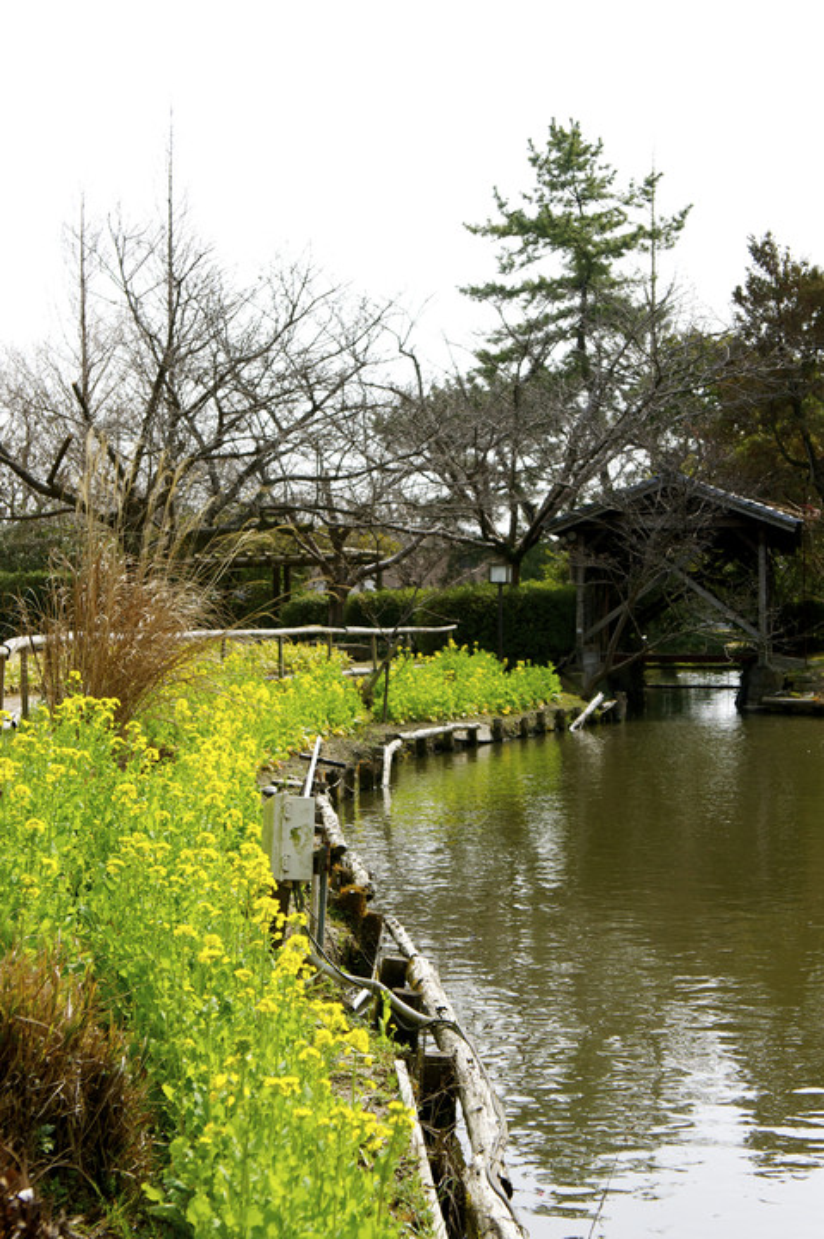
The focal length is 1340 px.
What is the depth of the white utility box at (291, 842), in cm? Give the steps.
Opposite edges: (287, 793), (287, 881)
Physical size ≈ 33.8 cm
Apparent size = 881 − 793 = 88 px
Distance = focal length × physical size / apparent size = 1340 × 33.8 / 88 = 514.7 cm
